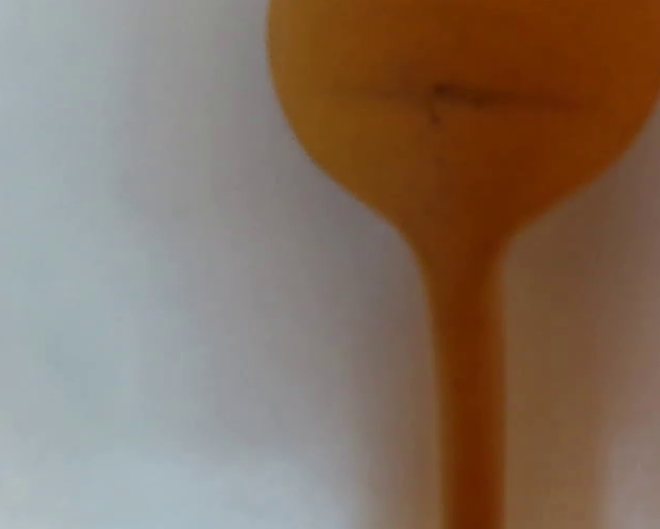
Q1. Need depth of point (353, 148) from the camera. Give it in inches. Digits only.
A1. 2.9

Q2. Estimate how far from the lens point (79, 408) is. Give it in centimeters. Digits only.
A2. 10.2

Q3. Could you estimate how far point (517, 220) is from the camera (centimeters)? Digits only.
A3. 7.2

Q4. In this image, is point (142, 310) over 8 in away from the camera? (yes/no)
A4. no

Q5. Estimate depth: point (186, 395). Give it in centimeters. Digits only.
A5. 9.7

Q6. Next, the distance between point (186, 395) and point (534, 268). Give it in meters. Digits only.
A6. 0.051

